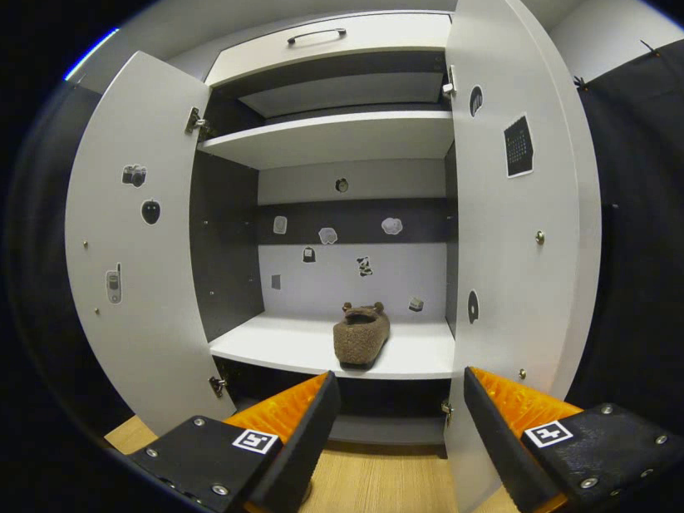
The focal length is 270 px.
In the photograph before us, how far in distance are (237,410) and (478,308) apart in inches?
24.32

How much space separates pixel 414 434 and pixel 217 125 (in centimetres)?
88.7

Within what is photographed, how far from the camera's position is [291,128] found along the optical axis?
1.450 ft

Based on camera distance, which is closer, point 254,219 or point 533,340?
point 533,340

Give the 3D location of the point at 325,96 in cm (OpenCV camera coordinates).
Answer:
(-6.8, -48.0, 59.9)

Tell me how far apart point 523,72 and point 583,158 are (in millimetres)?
88

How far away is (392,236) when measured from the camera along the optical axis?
66.6cm

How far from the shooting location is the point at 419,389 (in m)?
0.59

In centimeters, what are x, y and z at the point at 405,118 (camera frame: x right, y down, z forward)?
(10.0, -27.2, 39.6)

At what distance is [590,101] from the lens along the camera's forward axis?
0.57 metres

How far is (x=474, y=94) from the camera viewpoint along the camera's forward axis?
211 mm

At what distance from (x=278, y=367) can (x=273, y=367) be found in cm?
1.0

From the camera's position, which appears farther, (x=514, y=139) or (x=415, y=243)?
(x=415, y=243)

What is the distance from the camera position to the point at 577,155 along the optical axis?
0.08 m

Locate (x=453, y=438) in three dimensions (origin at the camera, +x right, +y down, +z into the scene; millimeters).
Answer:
(158, 341, 310)

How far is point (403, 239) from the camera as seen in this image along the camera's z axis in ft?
2.17

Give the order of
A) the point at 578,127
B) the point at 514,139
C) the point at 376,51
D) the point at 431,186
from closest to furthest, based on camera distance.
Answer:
the point at 578,127 < the point at 514,139 < the point at 376,51 < the point at 431,186

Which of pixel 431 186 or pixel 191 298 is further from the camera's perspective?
pixel 431 186

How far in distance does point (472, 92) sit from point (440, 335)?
525 millimetres

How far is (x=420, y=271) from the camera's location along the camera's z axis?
66.0cm

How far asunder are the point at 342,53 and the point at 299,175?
392mm

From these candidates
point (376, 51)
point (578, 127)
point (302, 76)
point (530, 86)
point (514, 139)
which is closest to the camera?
point (578, 127)

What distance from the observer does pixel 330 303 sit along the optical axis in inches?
28.50
